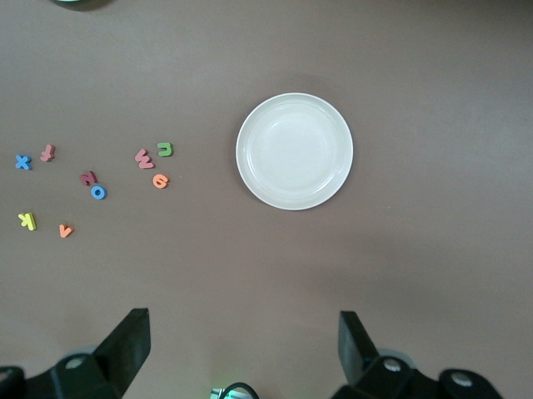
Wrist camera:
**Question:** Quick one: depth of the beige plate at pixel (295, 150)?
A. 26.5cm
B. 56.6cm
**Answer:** B. 56.6cm

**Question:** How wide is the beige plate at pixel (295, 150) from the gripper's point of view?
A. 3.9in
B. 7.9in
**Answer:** B. 7.9in

